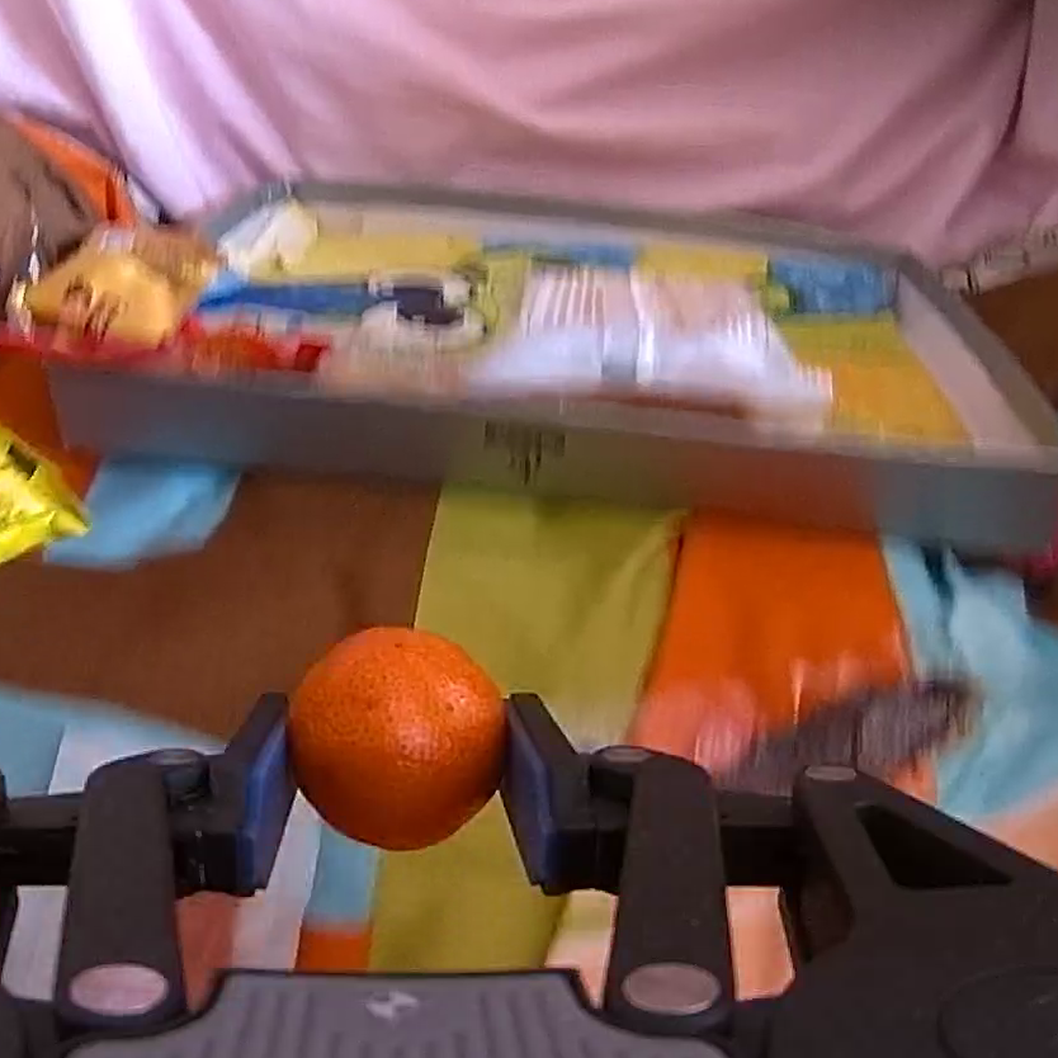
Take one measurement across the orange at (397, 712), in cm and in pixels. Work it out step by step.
Actual size ≈ 3.3 cm
Endpoints: (397, 628), (397, 849)
Size in the image = 849 - 628 = 221 px
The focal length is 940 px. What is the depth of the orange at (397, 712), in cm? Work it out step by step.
Distance from the camera = focal length * actual size / size in the image = 940 * 3.3 / 221 = 14.0 cm
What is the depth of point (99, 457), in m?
0.339
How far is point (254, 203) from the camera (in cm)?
48.1
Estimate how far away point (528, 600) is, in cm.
25.5
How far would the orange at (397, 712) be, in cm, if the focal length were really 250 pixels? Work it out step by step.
Distance from the camera = focal length * actual size / size in the image = 250 * 3.3 / 221 = 3.7 cm
